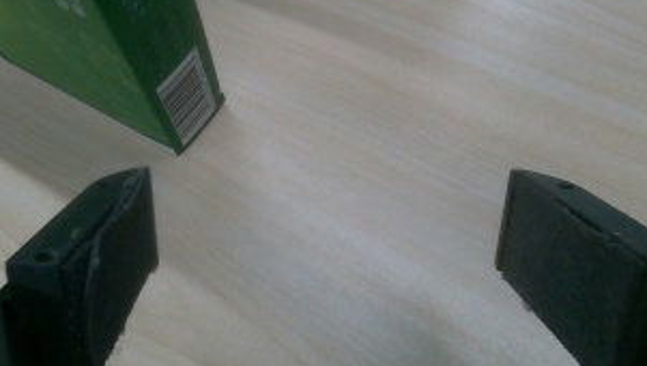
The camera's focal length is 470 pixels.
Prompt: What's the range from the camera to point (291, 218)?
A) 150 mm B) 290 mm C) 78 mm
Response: A) 150 mm

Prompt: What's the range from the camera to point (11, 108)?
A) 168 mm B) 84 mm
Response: A) 168 mm

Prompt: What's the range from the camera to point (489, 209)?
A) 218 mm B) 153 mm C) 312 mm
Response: B) 153 mm

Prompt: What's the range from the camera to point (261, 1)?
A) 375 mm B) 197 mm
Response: B) 197 mm

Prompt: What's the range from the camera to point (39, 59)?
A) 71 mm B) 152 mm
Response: B) 152 mm

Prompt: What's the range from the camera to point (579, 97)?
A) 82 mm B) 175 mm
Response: B) 175 mm

